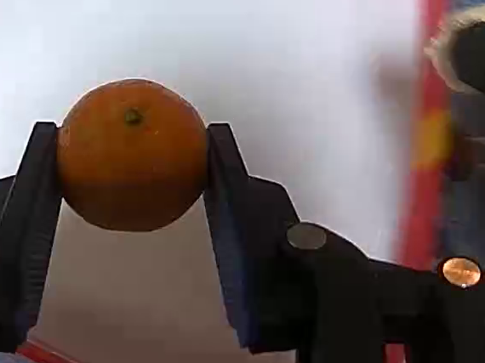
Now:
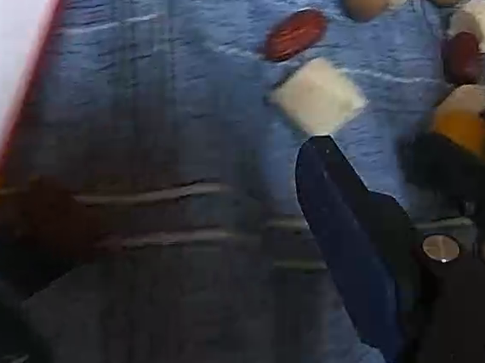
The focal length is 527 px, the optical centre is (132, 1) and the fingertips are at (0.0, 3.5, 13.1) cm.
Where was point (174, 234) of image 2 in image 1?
out of view
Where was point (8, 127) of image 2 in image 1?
[418, 93]
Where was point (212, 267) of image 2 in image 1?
out of view
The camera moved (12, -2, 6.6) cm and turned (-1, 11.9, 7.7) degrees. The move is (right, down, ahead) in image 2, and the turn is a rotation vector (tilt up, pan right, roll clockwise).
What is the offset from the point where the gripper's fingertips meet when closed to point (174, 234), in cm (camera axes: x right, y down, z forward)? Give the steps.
Match in image 1: out of view, so can't triangulate
Estimated depth ≈ 13.9 cm
Right of the camera ≈ 1.2 cm
Down from the camera ≈ 6.6 cm
Offset = (right, down, depth) - fingertips = (1.2, 6.6, 13.9) - (0.0, 3.5, 13.1) = (1.2, 3.1, 0.8) cm
Between the fingers? no
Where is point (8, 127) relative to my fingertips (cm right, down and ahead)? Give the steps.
Match in image 1: (418, 93)
Lens distortion: too large to triangulate
Estimated depth ≈ 14.6 cm
Right of the camera ≈ -3.6 cm
Down from the camera ≈ 3.6 cm
Offset = (right, down, depth) - fingertips = (-3.6, 3.6, 14.6) - (0.0, 3.5, 13.1) = (-3.6, 0.1, 1.5) cm
Between the fingers? maybe
